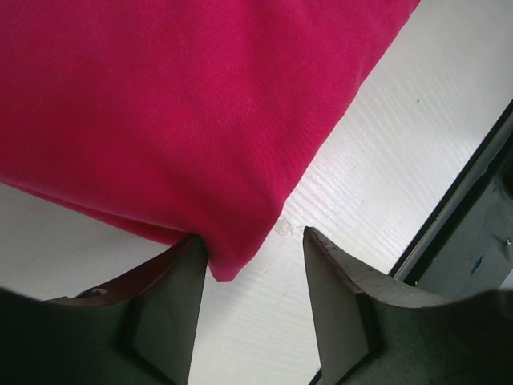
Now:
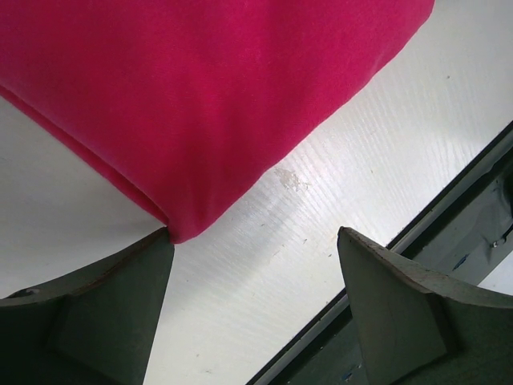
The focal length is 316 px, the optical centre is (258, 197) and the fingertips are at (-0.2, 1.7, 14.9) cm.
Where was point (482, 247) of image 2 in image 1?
[495, 247]
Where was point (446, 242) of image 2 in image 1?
[456, 248]
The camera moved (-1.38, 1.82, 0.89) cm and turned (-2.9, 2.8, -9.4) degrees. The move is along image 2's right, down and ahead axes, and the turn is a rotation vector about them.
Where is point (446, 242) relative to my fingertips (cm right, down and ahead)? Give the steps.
Match in image 1: (456, 248)
Lens distortion: small
Without the rotation = (456, 248) rotated by (2.9, -2.8, 9.4) degrees = (424, 260)
Disparity in x = 424 - 446 = -22 px
Pixels from centre = 424 - 258 = 166 px
Depth = (focal length · move right - pixels from centre · move ahead) / disparity = (316 · (-1.38) - 166 · 0.89) / (-22) = (-436.08 - 147.74) / (-22) = -583.82 / (-22) = 26.5 cm
Right of the camera = (x - centre x) · depth / focal length = (446 - 258) · 26.5 / 316 = 15.8 cm
Down from the camera = (y - centre y) · depth / focal length = (242 - 197) · 26.5 / 316 = 3.8 cm
Offset = (right, down, depth) - fingertips = (15.8, 3.8, 26.5) - (-0.2, 1.7, 14.9) = (16.0, 2.1, 11.6) cm
Between the fingers? no
